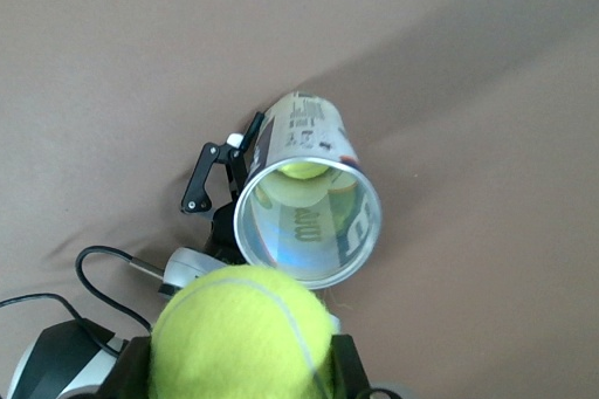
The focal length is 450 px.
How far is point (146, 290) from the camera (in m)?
0.504
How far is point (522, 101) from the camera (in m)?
0.409
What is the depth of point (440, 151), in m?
0.431
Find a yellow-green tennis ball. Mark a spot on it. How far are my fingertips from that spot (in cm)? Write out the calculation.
Where the fingertips would meet: pixel (242, 353), depth ≈ 16.4 cm
Yellow-green tennis ball: pixel (245, 363), depth ≈ 12.7 cm
Forward = object depth − fingertip depth = 12.7 − 16.4 = -3.7 cm
Right of the fingertips ≈ 0.3 cm
Down from the fingertips ≈ -1.1 cm
Distance = √(forward² + right² + down²) = √((-3.7)² + 0.3² + (-1.1)²) = 3.9 cm
